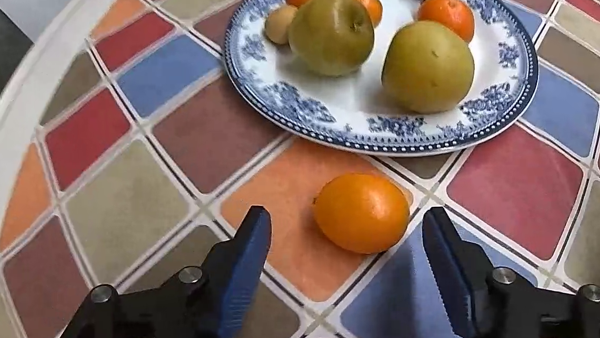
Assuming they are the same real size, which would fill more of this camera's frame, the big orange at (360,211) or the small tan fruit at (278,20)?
The big orange
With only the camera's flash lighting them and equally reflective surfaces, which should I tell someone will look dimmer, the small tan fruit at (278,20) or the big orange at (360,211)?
The small tan fruit
